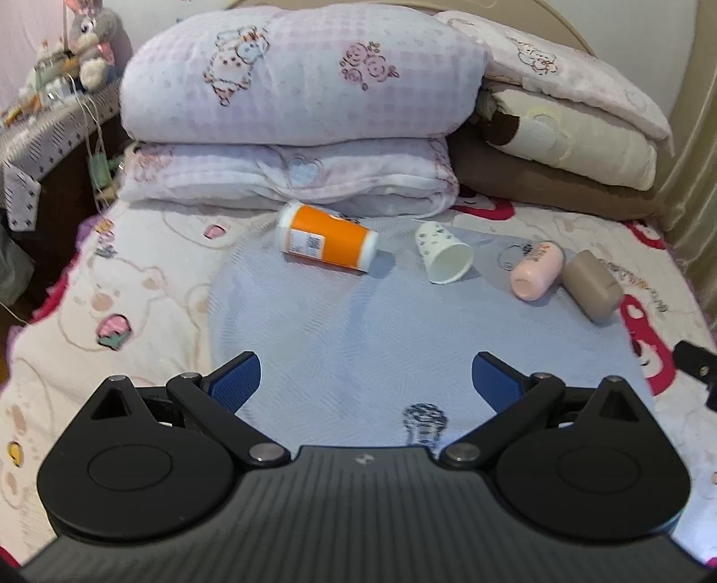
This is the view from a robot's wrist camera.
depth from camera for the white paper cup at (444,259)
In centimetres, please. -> 46.6 centimetres, roughly.
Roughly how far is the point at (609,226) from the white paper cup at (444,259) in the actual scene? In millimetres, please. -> Around 561 millimetres, point to point.
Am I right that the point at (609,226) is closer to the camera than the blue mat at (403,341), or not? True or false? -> false
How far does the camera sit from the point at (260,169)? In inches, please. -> 21.4 inches from the camera.
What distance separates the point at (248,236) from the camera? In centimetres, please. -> Around 53.5 centimetres.
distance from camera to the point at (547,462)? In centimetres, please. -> Approximately 5.2 centimetres.
